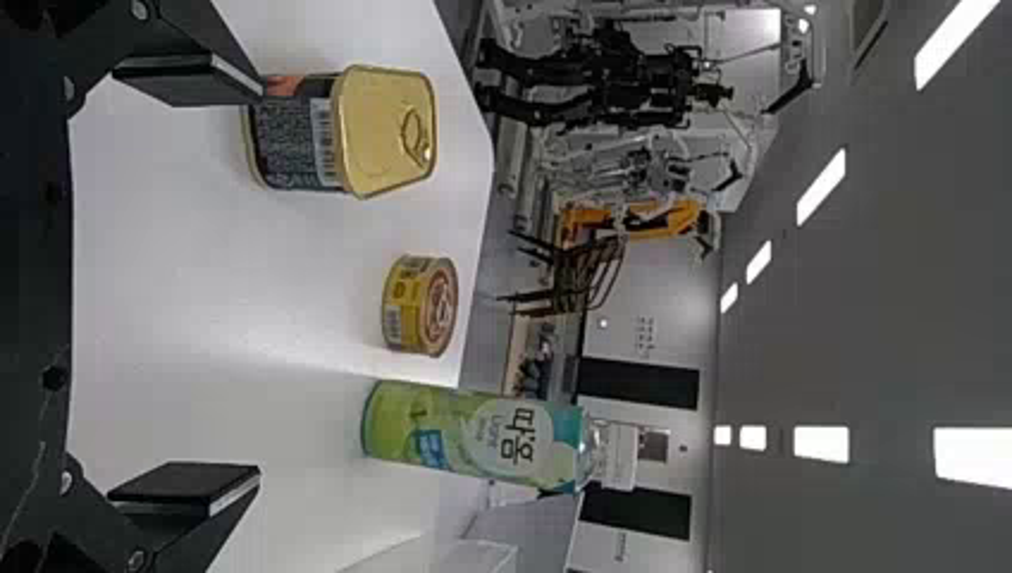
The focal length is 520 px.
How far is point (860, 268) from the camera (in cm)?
407.8
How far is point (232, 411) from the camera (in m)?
0.232
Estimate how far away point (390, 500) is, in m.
0.405
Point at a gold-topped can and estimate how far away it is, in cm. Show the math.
Pixel: (340, 125)
Edge pixels: (340, 75), (340, 192)
Span in pixels = 192 - 75 = 117 px
Physical span ≈ 4.7 cm
Depth = focal length * physical span / span in pixels = 520 * 4.7 / 117 = 20.9 cm
